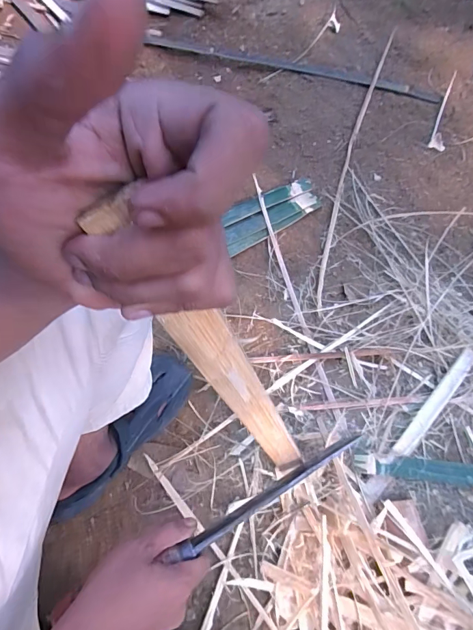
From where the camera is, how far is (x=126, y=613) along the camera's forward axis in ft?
1.030

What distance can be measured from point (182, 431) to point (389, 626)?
35.7cm

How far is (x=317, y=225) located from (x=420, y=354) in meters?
0.306

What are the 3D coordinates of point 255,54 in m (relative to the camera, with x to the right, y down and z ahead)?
(0.047, -0.649, 0.980)

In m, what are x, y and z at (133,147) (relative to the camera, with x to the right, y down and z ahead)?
(-0.034, -0.054, 0.128)

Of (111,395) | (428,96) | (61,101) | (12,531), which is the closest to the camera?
(61,101)

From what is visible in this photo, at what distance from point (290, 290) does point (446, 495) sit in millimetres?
394

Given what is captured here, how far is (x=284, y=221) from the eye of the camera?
758mm

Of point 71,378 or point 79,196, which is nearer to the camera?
point 79,196

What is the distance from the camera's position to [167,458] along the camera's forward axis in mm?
587

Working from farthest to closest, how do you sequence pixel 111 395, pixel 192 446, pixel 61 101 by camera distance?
1. pixel 192 446
2. pixel 111 395
3. pixel 61 101

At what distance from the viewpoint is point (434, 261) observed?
29.28 inches

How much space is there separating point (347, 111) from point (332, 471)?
76.5 centimetres

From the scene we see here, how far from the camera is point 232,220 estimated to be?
745 millimetres

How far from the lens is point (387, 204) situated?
79.6 centimetres

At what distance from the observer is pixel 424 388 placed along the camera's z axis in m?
0.637

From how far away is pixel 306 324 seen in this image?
2.183 feet

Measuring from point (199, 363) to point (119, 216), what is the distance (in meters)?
0.112

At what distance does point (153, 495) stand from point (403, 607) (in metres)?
0.349

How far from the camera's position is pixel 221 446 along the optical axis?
0.594 m

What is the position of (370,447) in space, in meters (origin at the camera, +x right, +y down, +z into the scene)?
(0.203, 0.200, 0.596)

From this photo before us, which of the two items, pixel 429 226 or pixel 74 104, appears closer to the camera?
pixel 74 104

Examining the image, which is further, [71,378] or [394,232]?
[394,232]
